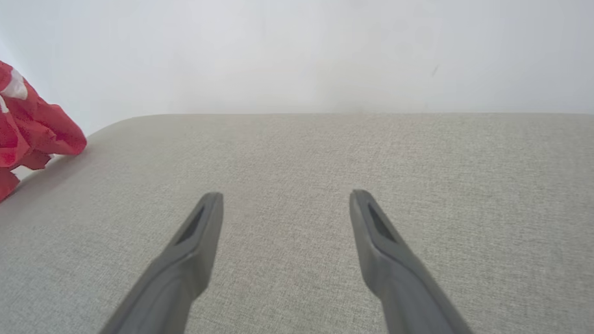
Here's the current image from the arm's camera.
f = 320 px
The distance between the lens and the spot at pixel 124,28 is 70 centimeters.
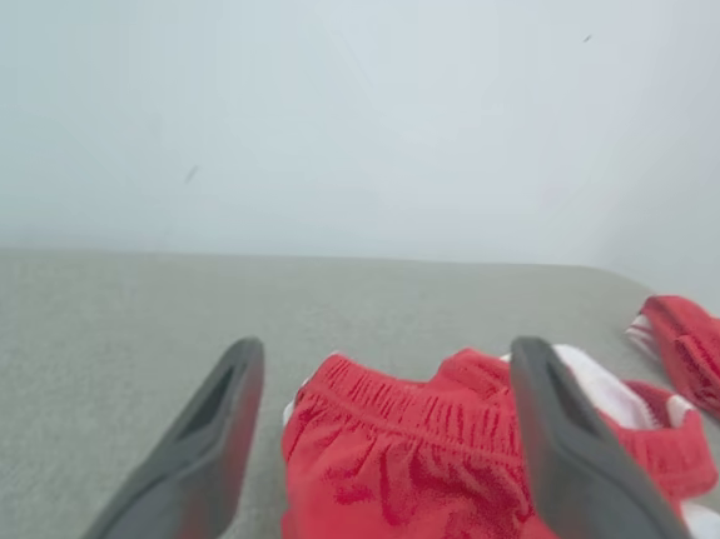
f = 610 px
The distance between the lens and the garment located at 405,503 is 19 centimeters.
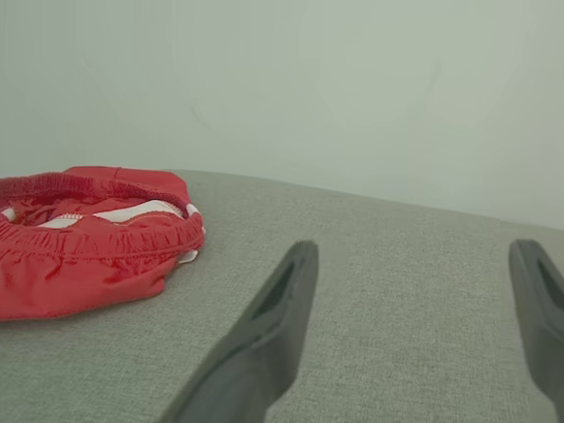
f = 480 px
The distance between the lens and the spot at pixel 325,406 is 25 centimeters.
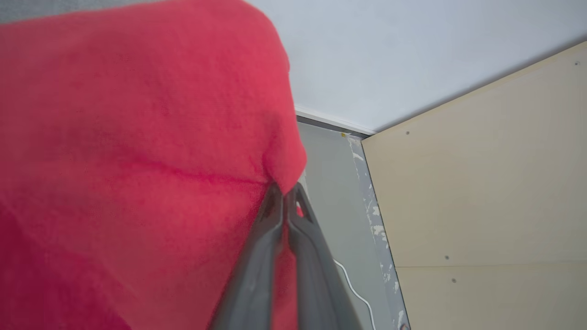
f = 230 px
The distance between the lens and the beige panel located at 481,183 is 74 centimeters.
